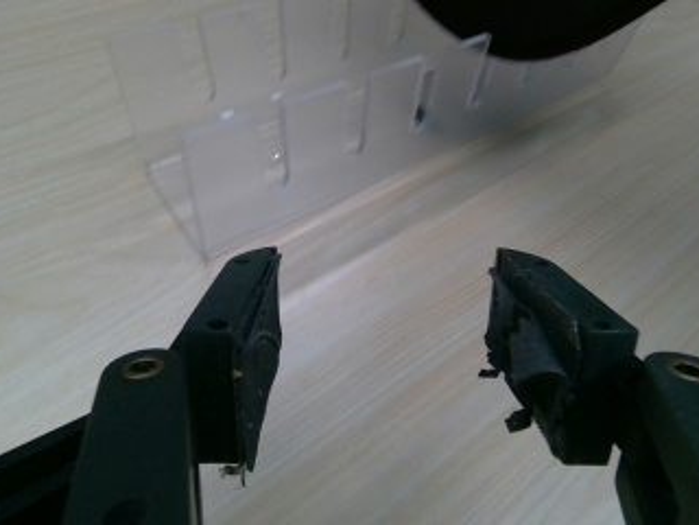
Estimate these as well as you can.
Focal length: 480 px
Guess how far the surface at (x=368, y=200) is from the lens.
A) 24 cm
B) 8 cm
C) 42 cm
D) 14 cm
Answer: A) 24 cm
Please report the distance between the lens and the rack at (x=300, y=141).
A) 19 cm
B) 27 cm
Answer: A) 19 cm
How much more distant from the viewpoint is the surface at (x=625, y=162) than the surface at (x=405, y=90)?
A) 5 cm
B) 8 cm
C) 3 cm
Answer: B) 8 cm
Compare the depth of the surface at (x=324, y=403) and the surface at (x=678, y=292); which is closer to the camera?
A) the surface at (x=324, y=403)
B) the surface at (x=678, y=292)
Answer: A) the surface at (x=324, y=403)
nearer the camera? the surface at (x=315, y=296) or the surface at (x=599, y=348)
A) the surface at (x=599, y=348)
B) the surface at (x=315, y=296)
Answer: A) the surface at (x=599, y=348)
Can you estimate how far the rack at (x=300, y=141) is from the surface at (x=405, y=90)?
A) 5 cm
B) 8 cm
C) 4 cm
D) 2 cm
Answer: A) 5 cm
